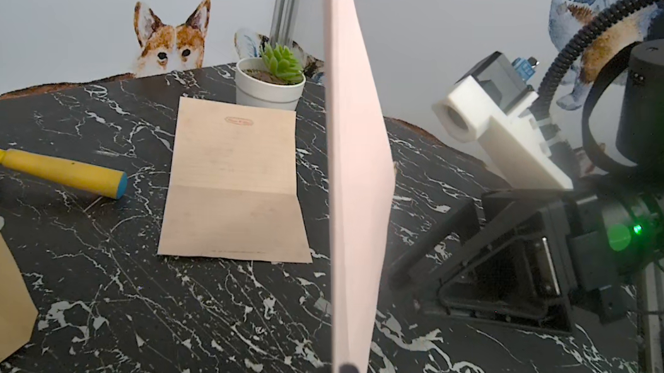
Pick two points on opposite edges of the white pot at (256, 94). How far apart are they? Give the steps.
True size ≈ 8.5 cm
Edges: (235, 79), (303, 87)
Size in the image = sqrt((303 - 235)^2 + (87 - 79)^2) = 68 px
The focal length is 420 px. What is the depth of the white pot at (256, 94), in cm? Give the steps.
Distance from the camera = focal length * true size / size in the image = 420 * 8.5 / 68 = 52.5 cm
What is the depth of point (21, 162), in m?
0.374
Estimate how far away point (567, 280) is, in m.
0.207
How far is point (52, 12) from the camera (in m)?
0.538
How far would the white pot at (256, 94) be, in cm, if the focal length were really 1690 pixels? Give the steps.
Distance from the camera = focal length * true size / size in the image = 1690 * 8.5 / 68 = 211.2 cm
